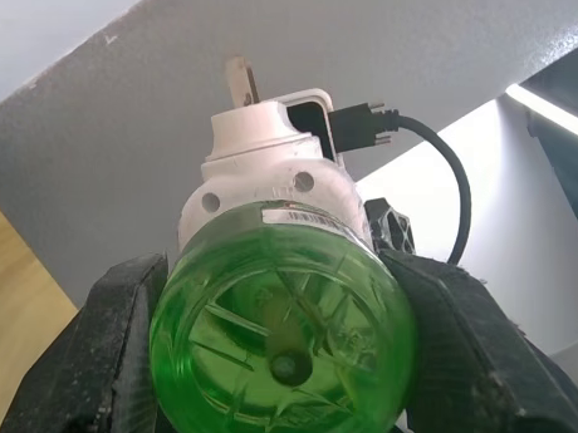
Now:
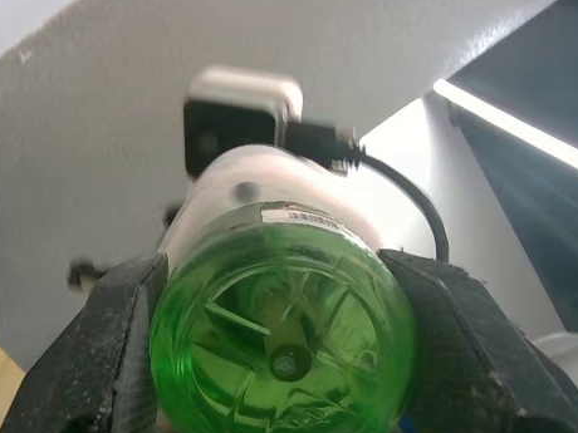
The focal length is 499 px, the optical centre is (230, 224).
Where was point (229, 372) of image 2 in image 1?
moved
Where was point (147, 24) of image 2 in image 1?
[225, 12]
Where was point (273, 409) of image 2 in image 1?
moved
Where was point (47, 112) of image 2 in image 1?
[126, 93]
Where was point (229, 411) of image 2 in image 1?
moved
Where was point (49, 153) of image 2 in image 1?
[125, 132]
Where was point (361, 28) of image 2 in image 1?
[436, 22]
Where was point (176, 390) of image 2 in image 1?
on the gripper
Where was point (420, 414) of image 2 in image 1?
on the gripper
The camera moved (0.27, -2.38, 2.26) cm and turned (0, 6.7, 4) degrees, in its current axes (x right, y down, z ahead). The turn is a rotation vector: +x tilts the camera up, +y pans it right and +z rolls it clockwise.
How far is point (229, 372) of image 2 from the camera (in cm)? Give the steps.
Same point in image 1: it moved, so can't triangulate
Estimated depth ≈ 8.3 cm
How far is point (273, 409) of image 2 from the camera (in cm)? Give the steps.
Same point in image 1: it moved, so can't triangulate
Estimated depth ≈ 8.4 cm
